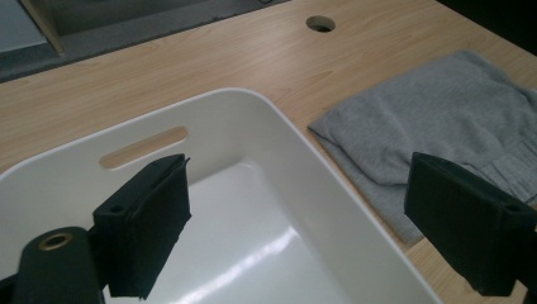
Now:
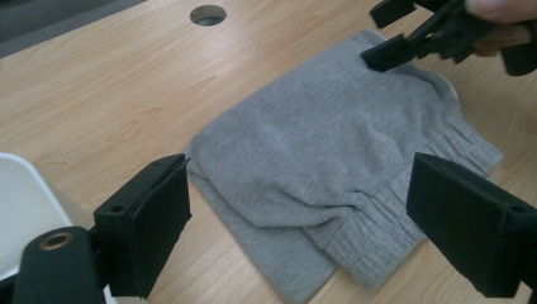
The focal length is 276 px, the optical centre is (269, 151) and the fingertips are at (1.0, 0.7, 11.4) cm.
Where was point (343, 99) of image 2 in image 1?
[449, 99]
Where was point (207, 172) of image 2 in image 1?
[338, 138]
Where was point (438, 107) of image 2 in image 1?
[532, 114]
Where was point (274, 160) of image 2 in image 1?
[395, 135]
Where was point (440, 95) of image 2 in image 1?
[532, 106]
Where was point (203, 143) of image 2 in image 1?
[335, 117]
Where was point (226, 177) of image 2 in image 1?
[355, 143]
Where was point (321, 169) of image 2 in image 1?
[431, 147]
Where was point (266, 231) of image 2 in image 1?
[384, 187]
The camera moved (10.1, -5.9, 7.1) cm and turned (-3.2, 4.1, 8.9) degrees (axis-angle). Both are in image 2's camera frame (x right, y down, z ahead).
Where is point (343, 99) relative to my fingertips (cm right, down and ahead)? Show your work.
In image 1: (449, 99)
Lens distortion: small
Without the rotation = (449, 99) rotated by (3.2, -4.1, -8.9) degrees = (414, 60)
Disparity in x = 414 − 343 = 71 px
Pixels from centre = 414 − 269 = 145 px
Depth = (focal length × move right − pixels from centre × move ahead) ÷ disparity = (276 × 10.1 − 145 × 7.1) ÷ 71 = (2787.6 − 1029.5) ÷ 71 = 1758.1 ÷ 71 = 24.8 cm
Right of the camera = (x − centre x) × depth ÷ focal length = (343 − 269) × 24.8 ÷ 276 = 6.6 cm
Down from the camera = (y − centre y) × depth ÷ focal length = (99 − 151) × 24.8 ÷ 276 = -4.7 cm
From the fingertips = (right, down, depth) − fingertips = (6.6, -4.7, 24.8) − (1.0, 0.7, 11.4) = (5.6, -5.4, 13.4) cm
Between the fingers? no
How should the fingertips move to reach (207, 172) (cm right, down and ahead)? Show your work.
In image 1: (338, 138)
Lens distortion: small
Without the rotation = (338, 138) rotated by (3.2, -4.1, -8.9) degrees = (314, 114)
Disparity in x = 314 − 207 = 107 px
Pixels from centre = 314 − 269 = 45 px
Depth = (focal length × move right − pixels from centre × move ahead) ÷ disparity = (276 × 10.1 − 45 × 7.1) ÷ 107 = (2787.6 − 319.5) ÷ 107 = 2468.1 ÷ 107 = 23.1 cm
Right of the camera = (x − centre x) × depth ÷ focal length = (207 − 269) × 23.1 ÷ 276 = -5.2 cm
Down from the camera = (y − centre y) × depth ÷ focal length = (172 − 151) × 23.1 ÷ 276 = 1.8 cm
From the fingertips = (right, down, depth) − fingertips = (-5.2, 1.8, 23.1) − (1.0, 0.7, 11.4) = (-6.2, 1.1, 11.7) cm
Between the fingers? no
